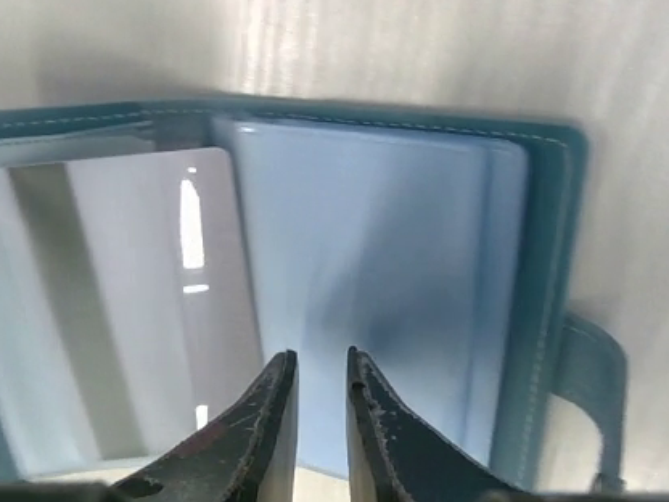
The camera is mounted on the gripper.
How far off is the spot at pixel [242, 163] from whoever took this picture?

141 mm

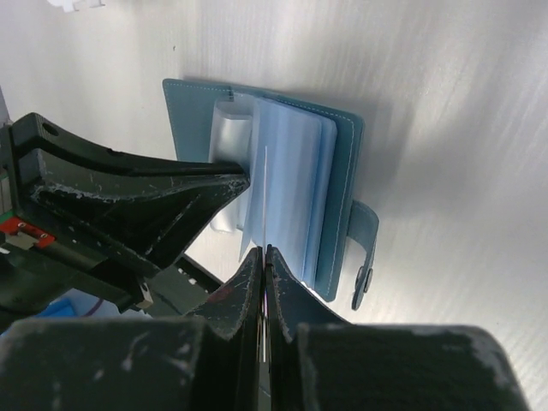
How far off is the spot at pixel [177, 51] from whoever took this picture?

229 mm

